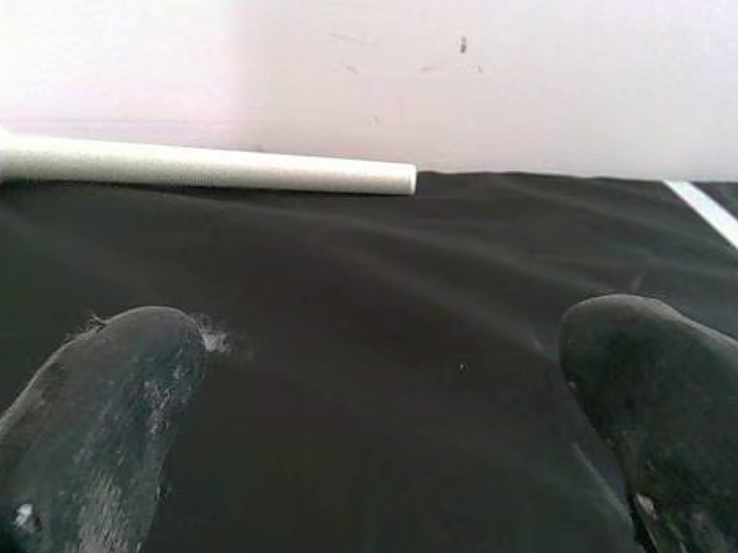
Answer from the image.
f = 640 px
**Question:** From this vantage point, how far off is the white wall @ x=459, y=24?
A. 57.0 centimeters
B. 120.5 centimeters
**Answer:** A

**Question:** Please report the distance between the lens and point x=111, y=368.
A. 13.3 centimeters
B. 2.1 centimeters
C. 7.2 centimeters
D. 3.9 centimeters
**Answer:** C

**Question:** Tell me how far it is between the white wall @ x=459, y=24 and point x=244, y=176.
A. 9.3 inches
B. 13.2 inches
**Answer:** A

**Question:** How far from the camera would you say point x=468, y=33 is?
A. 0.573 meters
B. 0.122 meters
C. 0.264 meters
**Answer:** A

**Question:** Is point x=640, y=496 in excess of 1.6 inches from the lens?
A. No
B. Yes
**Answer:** B

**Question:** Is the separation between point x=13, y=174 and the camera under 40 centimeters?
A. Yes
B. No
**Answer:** B

